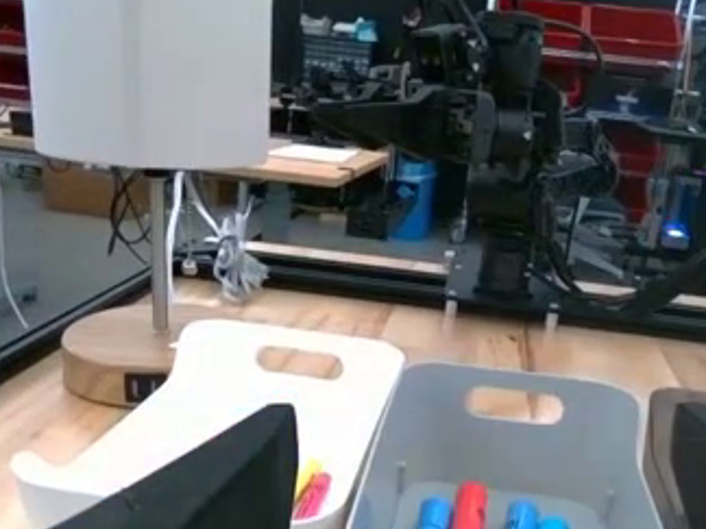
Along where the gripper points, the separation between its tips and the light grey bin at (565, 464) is 274 mm.
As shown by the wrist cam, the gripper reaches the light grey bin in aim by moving down.
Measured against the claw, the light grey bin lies right.
